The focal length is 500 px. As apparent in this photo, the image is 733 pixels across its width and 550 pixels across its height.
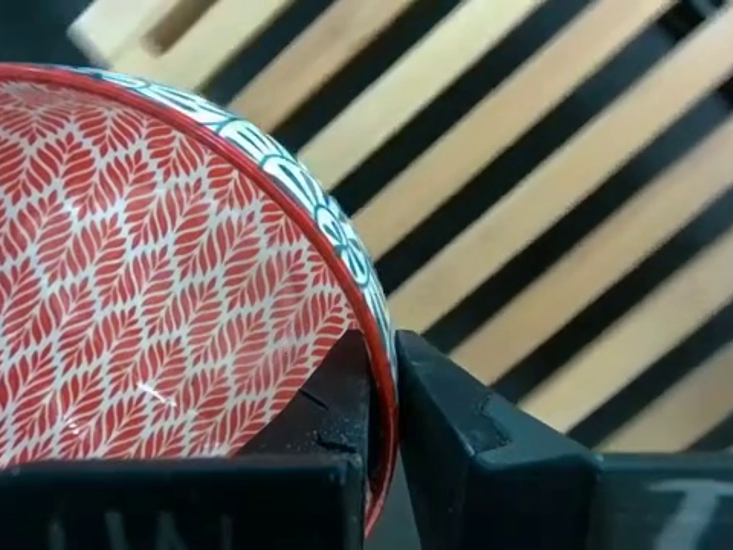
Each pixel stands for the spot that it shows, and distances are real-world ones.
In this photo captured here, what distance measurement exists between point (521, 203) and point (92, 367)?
5.18 inches

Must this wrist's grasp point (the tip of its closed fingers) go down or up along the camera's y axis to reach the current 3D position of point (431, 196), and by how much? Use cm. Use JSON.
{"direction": "up", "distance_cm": 4.3}

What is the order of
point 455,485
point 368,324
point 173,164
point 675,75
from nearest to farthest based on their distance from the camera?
point 455,485 → point 368,324 → point 173,164 → point 675,75

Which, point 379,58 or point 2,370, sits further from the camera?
point 379,58

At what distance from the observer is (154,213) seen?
0.390 feet

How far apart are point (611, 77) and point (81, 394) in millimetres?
178

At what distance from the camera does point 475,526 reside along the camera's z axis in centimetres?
5.7

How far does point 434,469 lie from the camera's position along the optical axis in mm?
71

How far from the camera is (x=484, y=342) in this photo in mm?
160

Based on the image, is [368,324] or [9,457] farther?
[9,457]

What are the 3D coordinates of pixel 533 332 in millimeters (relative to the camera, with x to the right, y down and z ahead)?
(53, 18, 159)

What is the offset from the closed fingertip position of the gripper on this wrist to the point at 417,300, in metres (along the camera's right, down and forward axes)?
(0.010, -0.010, 0.051)

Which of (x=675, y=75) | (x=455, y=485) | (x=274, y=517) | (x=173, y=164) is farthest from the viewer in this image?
(x=675, y=75)

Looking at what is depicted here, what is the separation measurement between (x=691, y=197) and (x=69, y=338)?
18.2 centimetres

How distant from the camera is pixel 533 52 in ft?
0.51

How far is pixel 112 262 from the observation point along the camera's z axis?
0.402 ft

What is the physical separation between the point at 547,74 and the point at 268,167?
110mm

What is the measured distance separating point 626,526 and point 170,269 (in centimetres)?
11.2

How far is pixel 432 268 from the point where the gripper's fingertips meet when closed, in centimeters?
5.6

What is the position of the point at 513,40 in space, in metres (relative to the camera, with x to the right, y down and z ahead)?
(0.046, -0.073, 0.156)

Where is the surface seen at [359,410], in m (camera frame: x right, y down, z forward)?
(-0.001, 0.019, 0.070)

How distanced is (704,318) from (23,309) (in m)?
0.20

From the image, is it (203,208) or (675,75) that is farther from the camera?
(675,75)

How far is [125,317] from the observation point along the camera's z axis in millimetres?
125

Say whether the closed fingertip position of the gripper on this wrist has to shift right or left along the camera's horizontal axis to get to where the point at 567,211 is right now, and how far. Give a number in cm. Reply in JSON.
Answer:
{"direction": "right", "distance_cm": 5.7}

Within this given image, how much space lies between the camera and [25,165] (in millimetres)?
109

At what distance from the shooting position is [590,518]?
0.04 m
